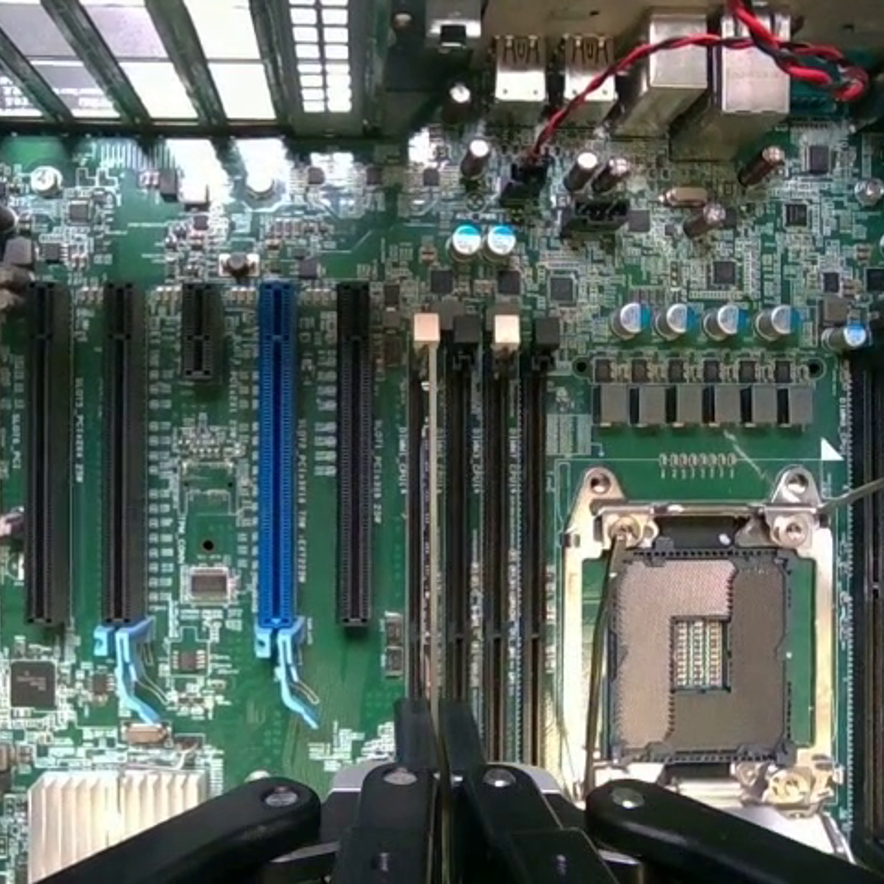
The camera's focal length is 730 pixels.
How much jaw opening does the square silver processor socket near (x=702, y=643) require in centimetres?
4.6 cm

The square silver processor socket near (x=702, y=643) — depth in centimetres?
20.1 cm

